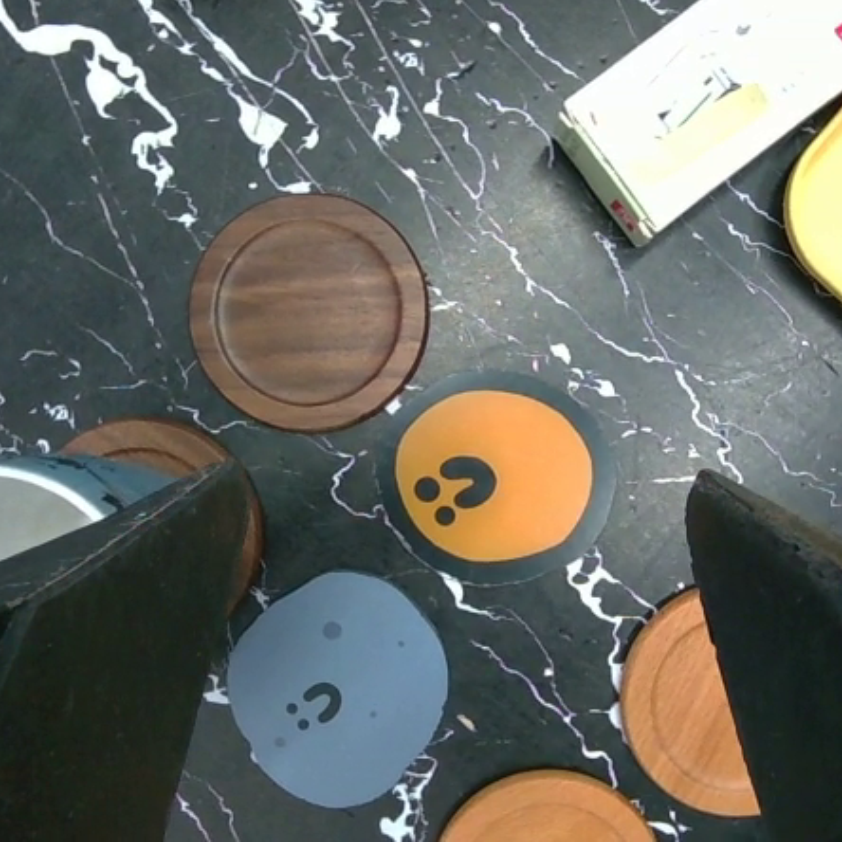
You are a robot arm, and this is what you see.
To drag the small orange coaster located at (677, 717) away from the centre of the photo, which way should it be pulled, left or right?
Right
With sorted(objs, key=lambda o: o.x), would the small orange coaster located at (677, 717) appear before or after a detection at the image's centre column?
After
